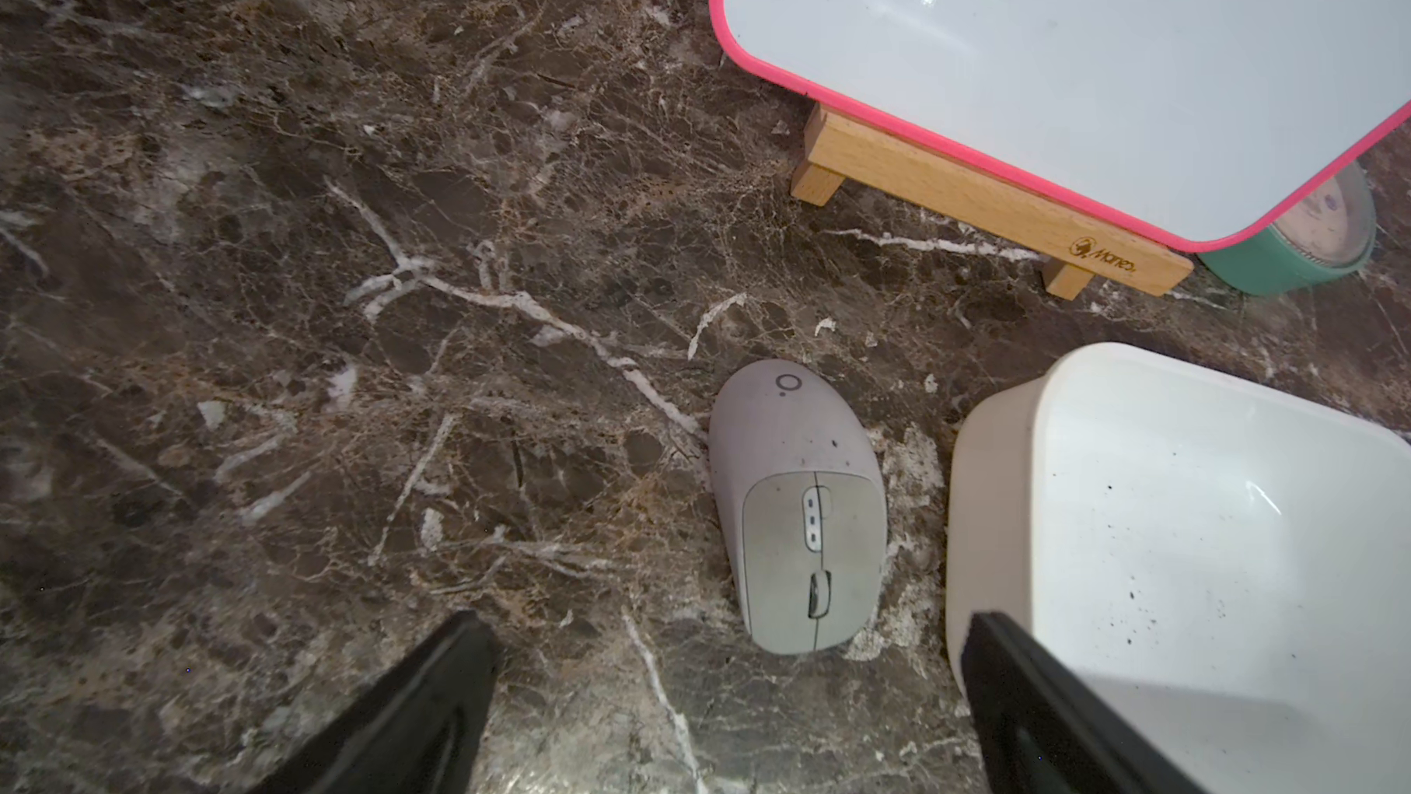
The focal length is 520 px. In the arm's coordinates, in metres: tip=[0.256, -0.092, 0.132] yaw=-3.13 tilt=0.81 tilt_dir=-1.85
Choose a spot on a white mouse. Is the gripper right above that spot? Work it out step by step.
White mouse: pixel (801, 497)
Spot straight below the gripper: (642, 573)
Error right in the picture ~ 0.051 m
Error up in the picture ~ 0.025 m
Picture right, in the arm's axes = (cos(yaw), sin(yaw)) = (cos(-3.13), sin(-3.13)) = (-1.000, -0.012)
Picture up, in the arm's axes = (-sin(yaw), cos(yaw)) = (0.012, -1.000)
Move = error right * picture right + error up * picture up = 0.051 * (-1.000, -0.012) + 0.025 * (0.012, -1.000) = (-0.051, -0.026) m
New position = tip + move = (0.256, -0.092) + (-0.051, -0.026) = (0.205, -0.118) m
Length of the move = sqrt((-0.051)**2 + (-0.026)**2) = 0.057 m
Lined up (within 0.02 m)? 0.057 >= 0.02, so no
